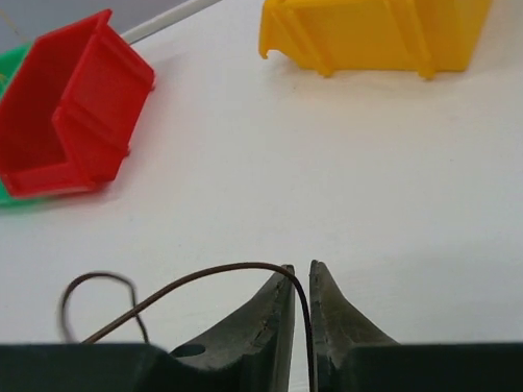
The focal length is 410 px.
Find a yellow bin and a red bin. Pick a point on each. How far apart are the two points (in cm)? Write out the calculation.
Yellow bin: at (375, 19), depth ≈ 26.7 cm
Red bin: at (58, 129), depth ≈ 35.2 cm
Offset across the image ≈ 26.6 cm
Depth offset = 35.2 − 26.7 = 8.5 cm
Total distance = √(offset across the image² + depth offset²) = √(26.6² + 8.5²) = 27.9 cm
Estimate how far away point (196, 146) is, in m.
0.378
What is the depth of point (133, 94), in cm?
43.7
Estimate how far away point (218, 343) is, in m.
0.080
